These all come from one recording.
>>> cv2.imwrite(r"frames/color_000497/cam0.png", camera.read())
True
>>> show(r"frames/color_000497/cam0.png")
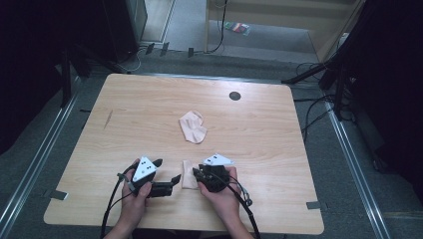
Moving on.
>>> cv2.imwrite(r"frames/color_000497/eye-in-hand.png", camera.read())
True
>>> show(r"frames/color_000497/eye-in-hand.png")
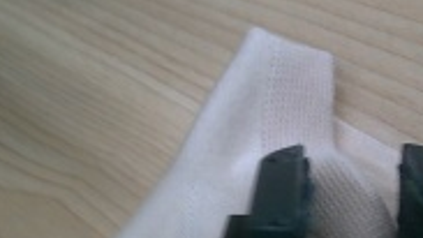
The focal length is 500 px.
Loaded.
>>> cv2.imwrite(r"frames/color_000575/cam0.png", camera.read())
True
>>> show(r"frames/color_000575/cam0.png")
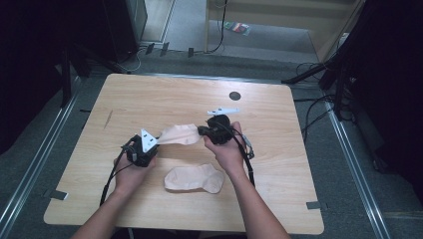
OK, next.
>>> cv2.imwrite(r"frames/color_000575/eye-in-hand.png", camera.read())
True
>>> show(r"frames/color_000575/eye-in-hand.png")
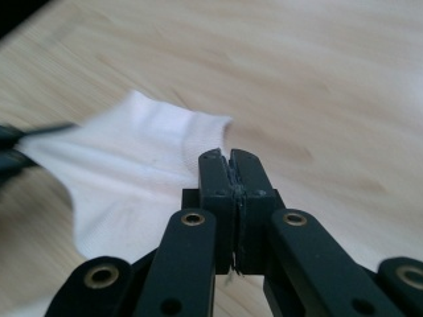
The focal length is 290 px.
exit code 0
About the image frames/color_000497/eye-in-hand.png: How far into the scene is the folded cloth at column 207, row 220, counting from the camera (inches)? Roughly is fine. Around 4 inches.
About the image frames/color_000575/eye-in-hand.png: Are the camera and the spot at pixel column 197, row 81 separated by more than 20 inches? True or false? False
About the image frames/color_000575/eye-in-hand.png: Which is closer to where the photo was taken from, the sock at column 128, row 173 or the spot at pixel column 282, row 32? The sock at column 128, row 173 sits closer.
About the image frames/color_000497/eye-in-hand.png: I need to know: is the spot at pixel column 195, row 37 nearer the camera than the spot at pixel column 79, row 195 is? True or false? False
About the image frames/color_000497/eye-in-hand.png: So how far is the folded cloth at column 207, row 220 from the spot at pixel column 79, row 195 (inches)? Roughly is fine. I'd say 2 inches.
